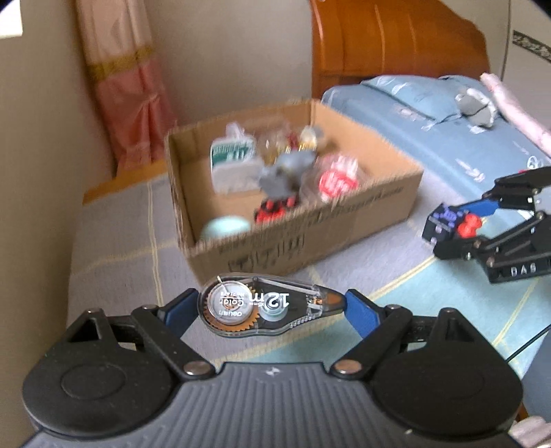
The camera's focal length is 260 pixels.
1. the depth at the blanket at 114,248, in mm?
about 275 millimetres
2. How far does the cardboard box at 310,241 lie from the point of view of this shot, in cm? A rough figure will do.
about 23 centimetres
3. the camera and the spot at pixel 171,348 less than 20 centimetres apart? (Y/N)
Y
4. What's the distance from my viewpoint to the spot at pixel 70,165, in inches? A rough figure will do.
about 16 inches
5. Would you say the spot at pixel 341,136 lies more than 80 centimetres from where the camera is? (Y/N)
N
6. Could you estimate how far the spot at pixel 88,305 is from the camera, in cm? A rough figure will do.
about 22 centimetres
